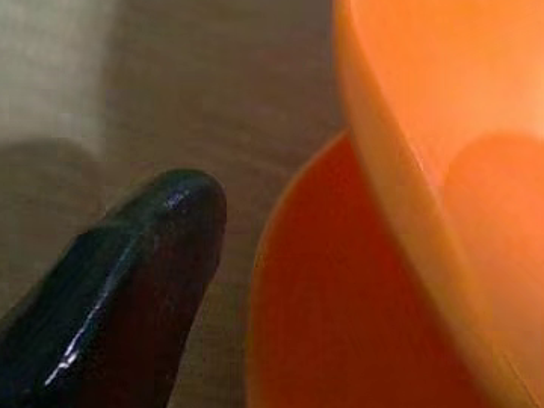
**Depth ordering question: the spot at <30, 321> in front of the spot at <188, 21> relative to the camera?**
Yep

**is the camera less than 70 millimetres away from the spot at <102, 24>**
Nope

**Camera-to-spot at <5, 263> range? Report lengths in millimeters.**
123 millimetres

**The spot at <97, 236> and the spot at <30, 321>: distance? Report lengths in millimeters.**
13 millimetres

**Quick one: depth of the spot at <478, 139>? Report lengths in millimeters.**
172 millimetres

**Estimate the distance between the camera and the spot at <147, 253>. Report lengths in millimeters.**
75 millimetres

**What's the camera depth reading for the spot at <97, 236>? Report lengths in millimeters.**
76 millimetres

